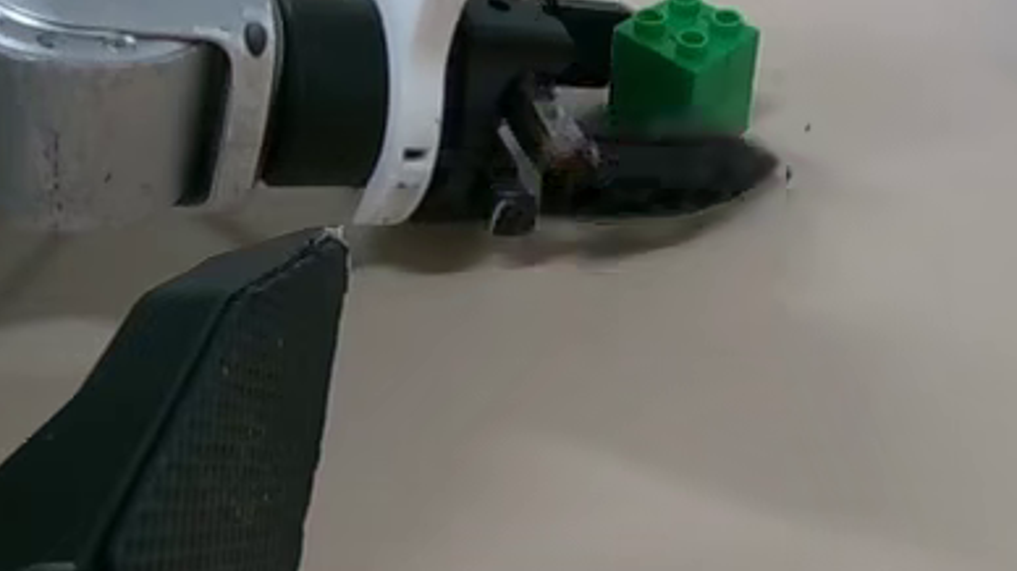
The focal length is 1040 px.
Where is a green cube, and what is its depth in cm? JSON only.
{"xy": [685, 56], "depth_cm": 28.3}
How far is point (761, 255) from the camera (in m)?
0.272
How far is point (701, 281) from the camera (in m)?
0.263
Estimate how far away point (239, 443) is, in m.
0.073
